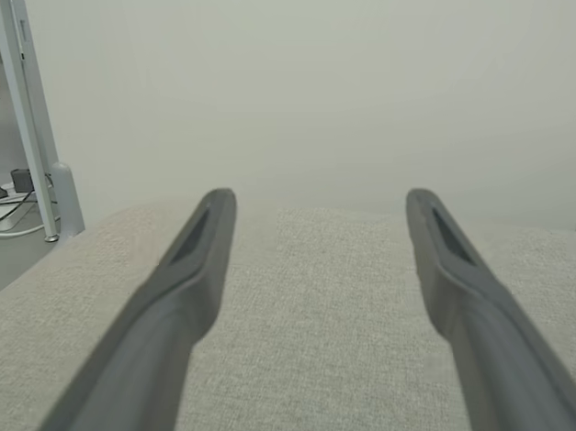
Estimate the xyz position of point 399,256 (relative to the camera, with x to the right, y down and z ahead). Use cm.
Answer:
(9.5, 3.5, 38.1)

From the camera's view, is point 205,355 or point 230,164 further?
point 230,164

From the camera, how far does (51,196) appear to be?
1.09 meters

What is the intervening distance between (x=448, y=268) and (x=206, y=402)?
0.727 ft

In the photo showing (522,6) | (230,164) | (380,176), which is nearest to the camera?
(522,6)

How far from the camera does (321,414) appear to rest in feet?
0.83

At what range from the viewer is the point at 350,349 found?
288 mm

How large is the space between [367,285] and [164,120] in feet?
1.94

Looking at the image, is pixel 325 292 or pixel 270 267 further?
pixel 270 267

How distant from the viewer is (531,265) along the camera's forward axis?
0.36 meters

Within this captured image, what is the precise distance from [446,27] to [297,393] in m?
0.54

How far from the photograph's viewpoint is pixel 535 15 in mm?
558

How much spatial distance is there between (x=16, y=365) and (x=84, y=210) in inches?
28.77

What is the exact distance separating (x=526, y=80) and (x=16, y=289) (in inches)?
25.62

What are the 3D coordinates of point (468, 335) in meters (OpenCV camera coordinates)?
(0.029, 0.019, 0.071)

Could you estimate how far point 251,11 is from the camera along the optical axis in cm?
67.3

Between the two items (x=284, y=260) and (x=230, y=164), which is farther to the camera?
(x=230, y=164)

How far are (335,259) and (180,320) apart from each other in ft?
1.02

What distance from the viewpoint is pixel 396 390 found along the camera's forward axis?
259 mm

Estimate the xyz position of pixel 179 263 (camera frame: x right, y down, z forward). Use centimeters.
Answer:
(-1.9, 0.9, 8.4)

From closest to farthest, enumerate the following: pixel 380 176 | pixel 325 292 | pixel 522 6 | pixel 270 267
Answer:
pixel 325 292 → pixel 270 267 → pixel 522 6 → pixel 380 176

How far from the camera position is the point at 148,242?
0.43 meters

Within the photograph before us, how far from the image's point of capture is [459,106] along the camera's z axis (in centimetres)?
64.7
